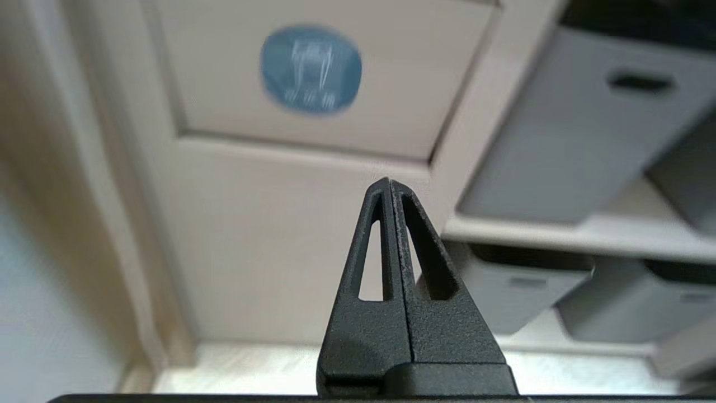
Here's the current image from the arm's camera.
point [674, 105] camera range = 0.428 metres
closest to lens, point [523, 321] or point [173, 33] = Point [173, 33]
which farther point [565, 200] or point [153, 336] = Point [153, 336]
point [346, 135] rearward offset from point [498, 47] = 0.088 metres
3D distance between point [346, 135] and point [498, 47] = 0.185 metres
point [173, 33] to point [565, 200] straight line = 0.556 metres
